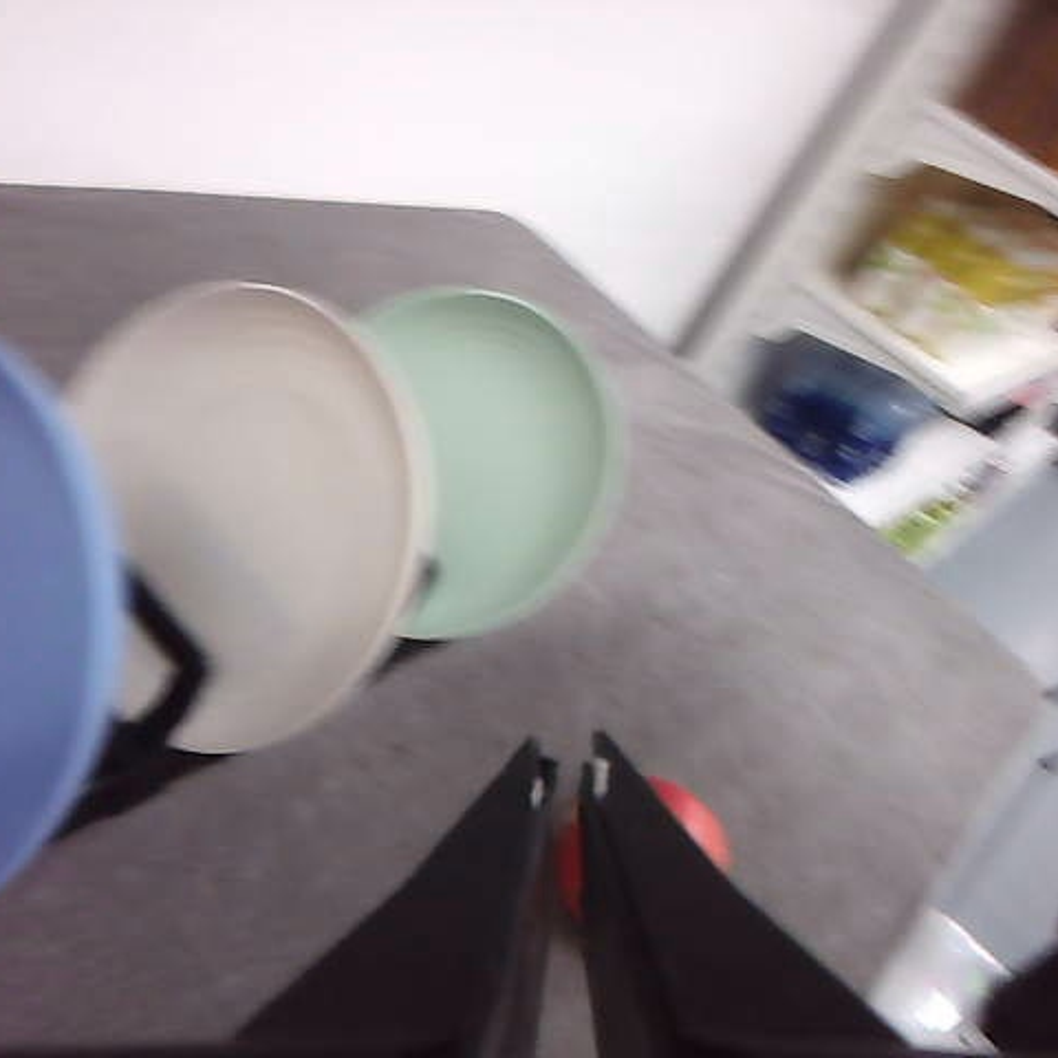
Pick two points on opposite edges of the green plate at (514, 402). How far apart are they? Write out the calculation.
Physical size ~ 18.8 cm
Opposite edges: (485, 293), (520, 615)
Apparent size = sqrt((520 - 485)**2 + (615 - 293)**2) = 324 px
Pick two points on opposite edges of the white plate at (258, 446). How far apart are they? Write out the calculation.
Physical size ~ 19.9 cm
Opposite edges: (206, 285), (331, 705)
Apparent size = sqrt((331 - 206)**2 + (705 - 285)**2) = 438 px
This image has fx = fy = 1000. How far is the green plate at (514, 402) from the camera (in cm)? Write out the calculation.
Depth = focal length * physical size / apparent size = 1000 * 18.8 / 324 = 58.0 cm
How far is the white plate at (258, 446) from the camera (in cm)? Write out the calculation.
Depth = focal length * physical size / apparent size = 1000 * 19.9 / 438 = 45.4 cm
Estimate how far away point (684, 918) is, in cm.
8.4
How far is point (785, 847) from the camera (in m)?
0.609
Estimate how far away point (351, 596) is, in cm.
44.3
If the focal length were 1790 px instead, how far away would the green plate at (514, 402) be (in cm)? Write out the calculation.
Depth = focal length * physical size / apparent size = 1790 * 18.8 / 324 = 103.9 cm
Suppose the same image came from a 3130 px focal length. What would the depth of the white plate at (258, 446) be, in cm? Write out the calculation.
Depth = focal length * physical size / apparent size = 3130 * 19.9 / 438 = 142.2 cm
